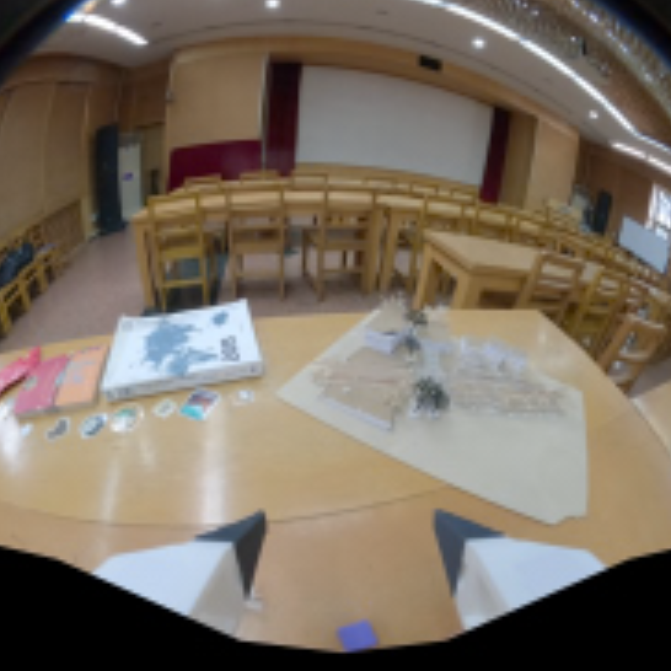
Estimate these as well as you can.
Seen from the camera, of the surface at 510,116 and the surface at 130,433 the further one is the surface at 510,116.
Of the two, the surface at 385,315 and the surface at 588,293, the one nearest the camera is the surface at 385,315.
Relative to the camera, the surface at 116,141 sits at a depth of twelve feet.
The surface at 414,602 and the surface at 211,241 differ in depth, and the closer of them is the surface at 414,602.
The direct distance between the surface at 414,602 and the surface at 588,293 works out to six feet.
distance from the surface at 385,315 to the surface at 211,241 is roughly six feet
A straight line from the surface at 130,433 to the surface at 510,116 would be twenty-seven feet long.
